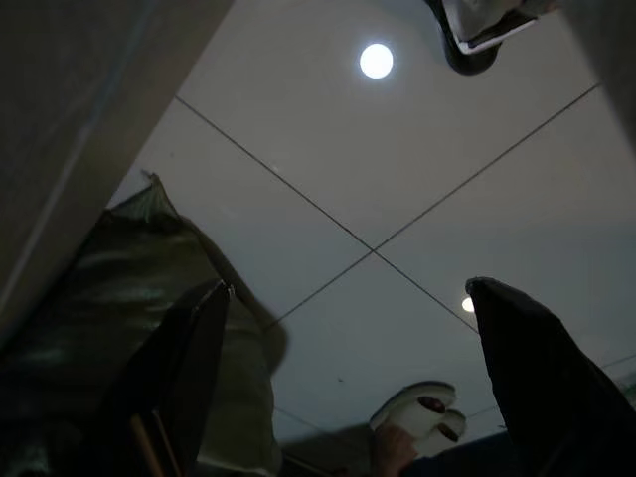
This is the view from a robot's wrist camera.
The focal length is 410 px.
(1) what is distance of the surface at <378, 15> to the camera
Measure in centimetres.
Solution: 48cm
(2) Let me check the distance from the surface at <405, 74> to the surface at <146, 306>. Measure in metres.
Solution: 0.51m
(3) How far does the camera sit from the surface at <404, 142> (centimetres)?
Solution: 58cm
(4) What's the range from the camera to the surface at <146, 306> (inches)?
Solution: 24in
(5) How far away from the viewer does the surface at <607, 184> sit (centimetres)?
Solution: 60cm
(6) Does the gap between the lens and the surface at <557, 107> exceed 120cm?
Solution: No
